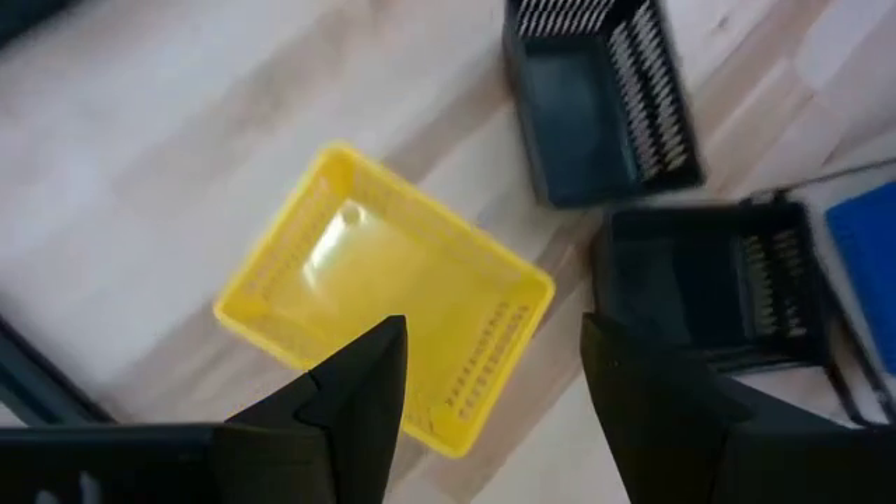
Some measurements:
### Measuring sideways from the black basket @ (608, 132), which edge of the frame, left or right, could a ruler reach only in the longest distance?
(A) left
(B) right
(A)

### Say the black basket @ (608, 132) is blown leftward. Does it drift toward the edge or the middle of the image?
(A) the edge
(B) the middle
(B)

